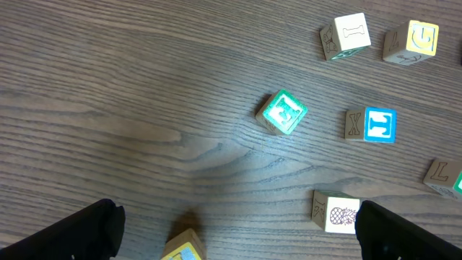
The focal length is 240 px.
The span of the green-faced cube at 279,115 from edge to edge is 3cm.
The range from the camera to the blue-faced cube at 369,121 is 21cm.
